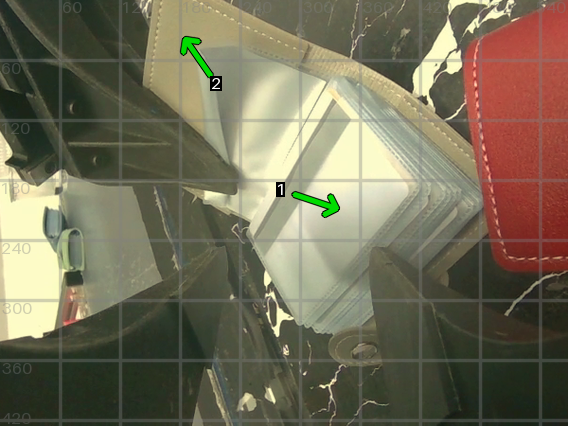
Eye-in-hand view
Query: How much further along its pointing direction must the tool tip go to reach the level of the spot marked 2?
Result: 6.6 cm
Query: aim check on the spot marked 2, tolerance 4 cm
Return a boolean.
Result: false
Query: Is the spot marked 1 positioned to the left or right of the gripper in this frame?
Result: right
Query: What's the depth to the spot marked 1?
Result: 15.7 cm
